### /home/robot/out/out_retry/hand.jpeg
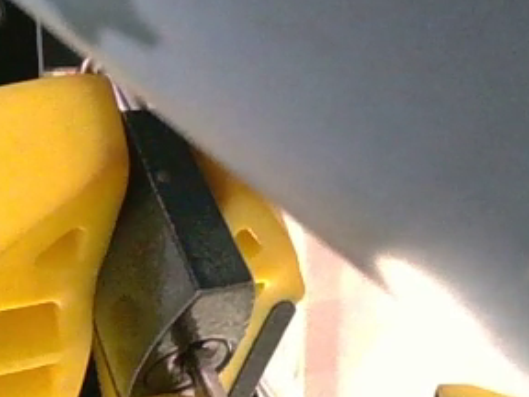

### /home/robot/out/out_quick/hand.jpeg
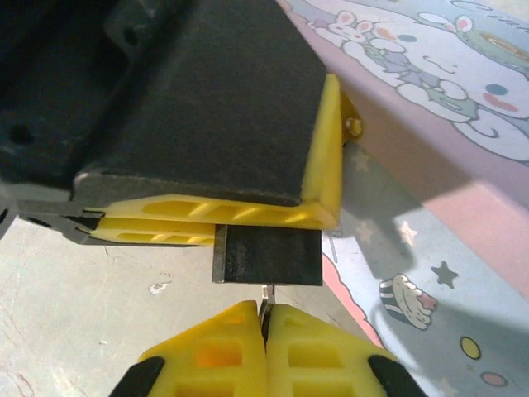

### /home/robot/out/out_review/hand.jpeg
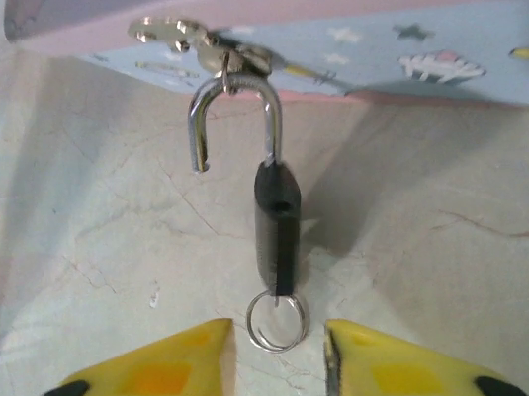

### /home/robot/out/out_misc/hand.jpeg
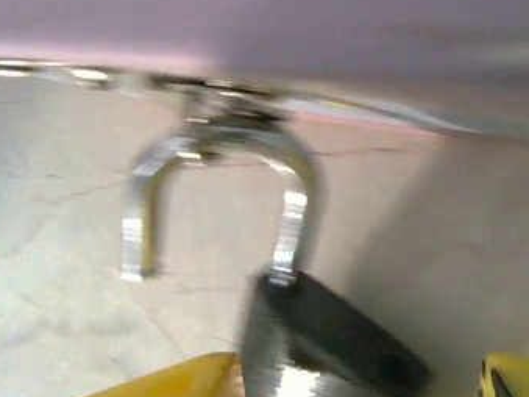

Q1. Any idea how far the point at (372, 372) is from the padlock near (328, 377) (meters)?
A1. Roughly 0.007 m.

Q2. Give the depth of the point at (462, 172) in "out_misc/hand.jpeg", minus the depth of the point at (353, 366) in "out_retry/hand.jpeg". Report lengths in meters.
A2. -0.311 m.

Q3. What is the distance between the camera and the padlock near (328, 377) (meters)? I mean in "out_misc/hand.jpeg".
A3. Roughly 0.095 m.

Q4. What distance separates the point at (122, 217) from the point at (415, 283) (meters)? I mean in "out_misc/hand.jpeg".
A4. Roughly 0.087 m.

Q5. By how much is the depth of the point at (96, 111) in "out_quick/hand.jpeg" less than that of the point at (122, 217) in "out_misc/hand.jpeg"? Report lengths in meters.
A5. 0.121 m.

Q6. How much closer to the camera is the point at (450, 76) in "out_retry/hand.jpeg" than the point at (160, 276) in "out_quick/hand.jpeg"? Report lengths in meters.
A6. 0.136 m.

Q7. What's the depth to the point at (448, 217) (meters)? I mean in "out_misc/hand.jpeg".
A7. Roughly 0.102 m.

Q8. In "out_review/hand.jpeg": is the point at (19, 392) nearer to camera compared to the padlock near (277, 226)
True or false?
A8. False.

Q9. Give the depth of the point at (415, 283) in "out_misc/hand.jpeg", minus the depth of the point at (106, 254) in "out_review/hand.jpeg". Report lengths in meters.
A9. -0.118 m.

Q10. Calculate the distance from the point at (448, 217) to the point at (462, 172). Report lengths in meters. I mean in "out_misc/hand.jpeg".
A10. Roughly 0.008 m.

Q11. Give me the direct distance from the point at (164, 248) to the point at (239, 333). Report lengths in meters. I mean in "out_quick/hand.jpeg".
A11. Roughly 0.122 m.

